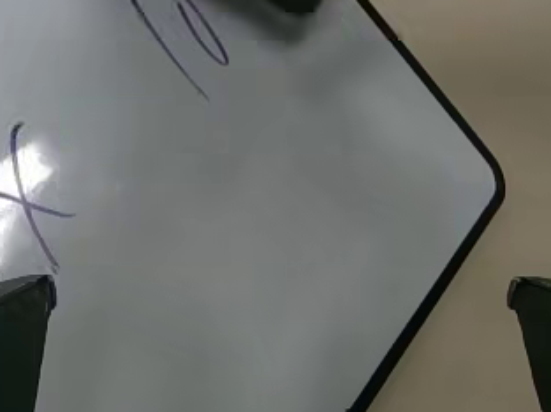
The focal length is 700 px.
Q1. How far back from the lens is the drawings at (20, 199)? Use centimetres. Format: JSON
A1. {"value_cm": 17.1}

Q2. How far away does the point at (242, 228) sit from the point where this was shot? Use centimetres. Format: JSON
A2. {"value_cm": 20.5}

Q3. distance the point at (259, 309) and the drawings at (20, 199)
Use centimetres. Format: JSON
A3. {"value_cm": 7.2}

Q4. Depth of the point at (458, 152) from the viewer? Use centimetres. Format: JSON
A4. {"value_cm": 26.5}

